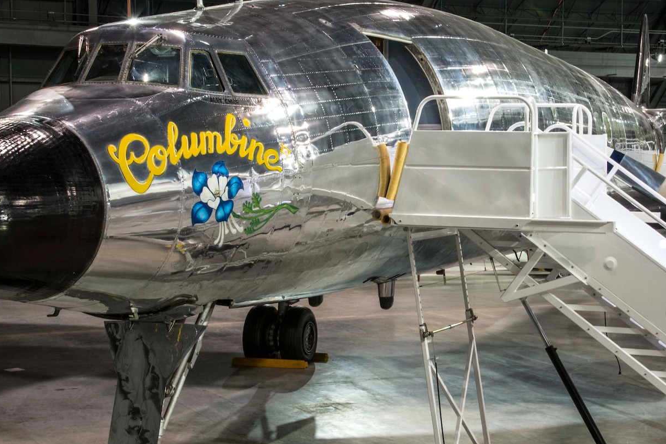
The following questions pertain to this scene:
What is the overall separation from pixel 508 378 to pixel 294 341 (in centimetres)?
371

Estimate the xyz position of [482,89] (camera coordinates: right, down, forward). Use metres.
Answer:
(1.60, -1.42, 9.84)

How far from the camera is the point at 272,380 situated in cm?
1499

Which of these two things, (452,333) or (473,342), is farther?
(452,333)

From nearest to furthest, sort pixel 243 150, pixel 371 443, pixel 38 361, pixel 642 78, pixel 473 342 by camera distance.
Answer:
pixel 243 150
pixel 473 342
pixel 371 443
pixel 38 361
pixel 642 78

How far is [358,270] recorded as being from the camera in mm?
8753

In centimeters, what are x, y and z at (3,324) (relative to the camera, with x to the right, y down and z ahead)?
(-728, 226, 2085)

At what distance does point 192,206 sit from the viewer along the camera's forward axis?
6.49m

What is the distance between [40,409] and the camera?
1347 centimetres

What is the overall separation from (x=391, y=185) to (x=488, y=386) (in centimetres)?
757

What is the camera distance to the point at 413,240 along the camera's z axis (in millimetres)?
8805

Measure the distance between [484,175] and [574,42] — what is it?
3725 cm

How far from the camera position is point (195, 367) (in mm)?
16075

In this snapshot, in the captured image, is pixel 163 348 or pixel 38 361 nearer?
pixel 163 348

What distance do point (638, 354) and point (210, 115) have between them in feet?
12.4

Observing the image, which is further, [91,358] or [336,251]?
[91,358]

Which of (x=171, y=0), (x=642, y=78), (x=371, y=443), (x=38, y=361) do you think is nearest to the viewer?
(x=371, y=443)

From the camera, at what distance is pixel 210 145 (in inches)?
263

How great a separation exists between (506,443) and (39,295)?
704 centimetres

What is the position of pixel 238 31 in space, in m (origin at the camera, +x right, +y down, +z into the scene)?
(-0.78, -1.59, 7.76)

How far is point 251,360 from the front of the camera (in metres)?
16.1

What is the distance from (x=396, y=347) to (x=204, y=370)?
395cm

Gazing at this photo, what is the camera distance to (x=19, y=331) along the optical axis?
19874mm
